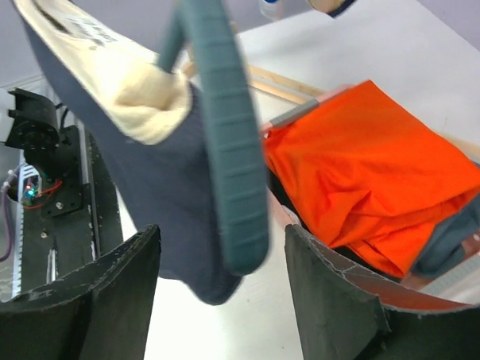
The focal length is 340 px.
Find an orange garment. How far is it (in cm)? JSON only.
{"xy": [377, 179], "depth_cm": 40.2}
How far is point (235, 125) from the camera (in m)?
0.084
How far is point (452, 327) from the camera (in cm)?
4.4
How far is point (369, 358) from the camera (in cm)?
6.4
